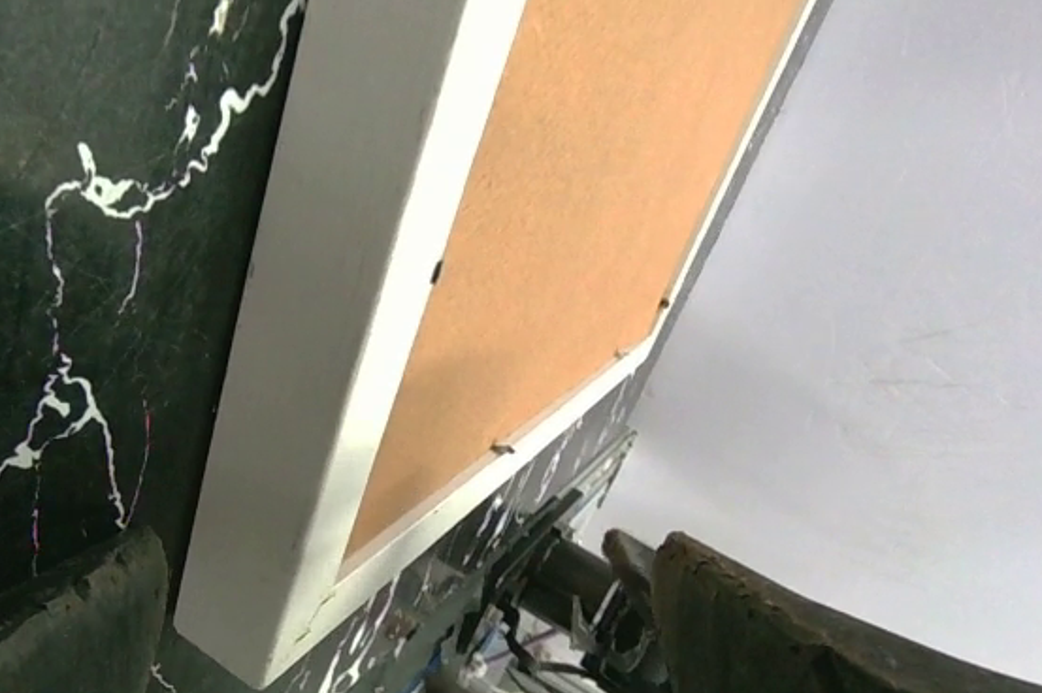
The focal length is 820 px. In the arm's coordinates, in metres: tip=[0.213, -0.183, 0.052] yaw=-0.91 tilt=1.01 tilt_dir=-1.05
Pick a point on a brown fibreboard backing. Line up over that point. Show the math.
Brown fibreboard backing: at (641, 63)
Spot straight below the gripper: (348, 506)
Gap right in the image ≈ 0.156 m
Gap up in the image ≈ 0.005 m
Image right, in the arm's axes = (cos(yaw), sin(yaw)) = (cos(-0.91), sin(-0.91)) = (0.614, -0.790)
Image up, in the arm's axes = (-sin(yaw), cos(yaw)) = (0.790, 0.614)
Move = gap right × image right + gap up × image up = 0.156 × (0.614, -0.790) + 0.005 × (0.790, 0.614) = (0.100, -0.120) m
New position = tip + move = (0.213, -0.183) + (0.100, -0.120) = (0.313, -0.303) m
Distance to move = √(0.100² + (-0.120)²) = 0.156 m
Lined up before the move (within 0.02 m)? 0.156 ≥ 0.02, so no
